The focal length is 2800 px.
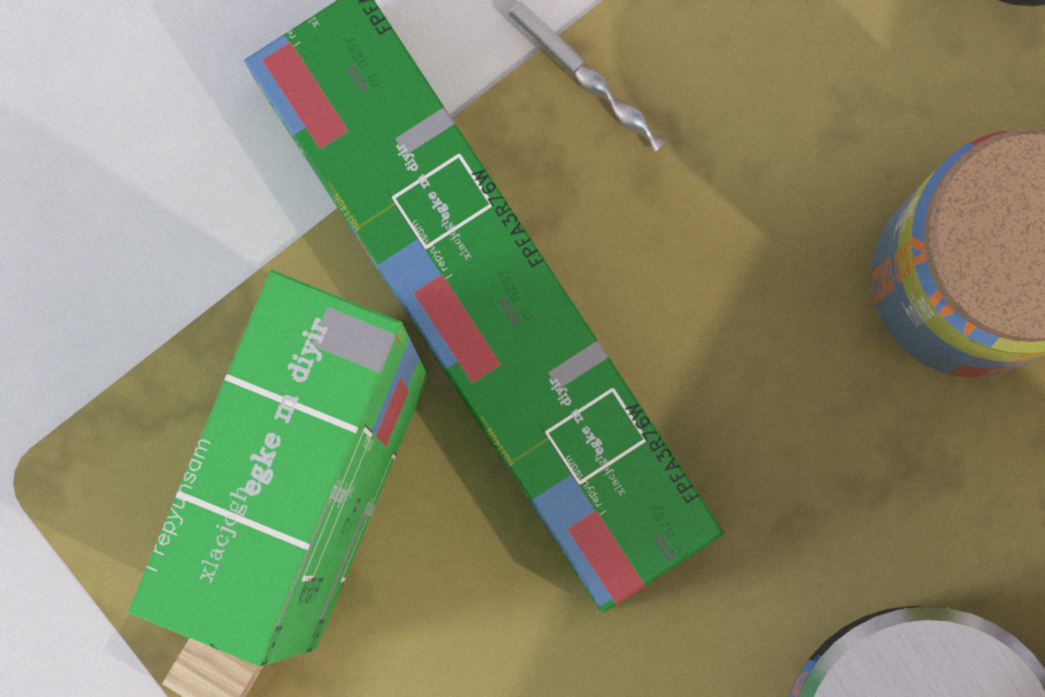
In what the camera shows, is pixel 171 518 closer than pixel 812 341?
Yes

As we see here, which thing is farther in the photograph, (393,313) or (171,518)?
(393,313)

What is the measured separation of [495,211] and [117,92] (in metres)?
0.14

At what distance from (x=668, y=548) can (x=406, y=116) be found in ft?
0.51

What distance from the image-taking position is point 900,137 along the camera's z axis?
893 mm

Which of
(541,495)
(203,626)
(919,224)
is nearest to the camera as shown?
(203,626)

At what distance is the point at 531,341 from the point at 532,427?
2.6cm

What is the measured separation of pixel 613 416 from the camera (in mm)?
849

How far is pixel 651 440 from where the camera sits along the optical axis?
33.40 inches

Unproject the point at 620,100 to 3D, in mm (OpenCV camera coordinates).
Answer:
(31, -79, 891)

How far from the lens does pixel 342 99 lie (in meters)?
0.86

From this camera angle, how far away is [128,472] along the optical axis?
885 millimetres

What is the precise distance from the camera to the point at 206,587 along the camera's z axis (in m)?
0.70

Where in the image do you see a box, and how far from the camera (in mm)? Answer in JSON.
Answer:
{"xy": [283, 476], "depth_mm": 698}

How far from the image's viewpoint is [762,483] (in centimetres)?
88.4

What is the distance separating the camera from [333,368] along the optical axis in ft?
2.30

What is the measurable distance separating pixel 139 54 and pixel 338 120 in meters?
0.08

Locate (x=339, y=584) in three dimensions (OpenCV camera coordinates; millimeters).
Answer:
(-56, 73, 864)
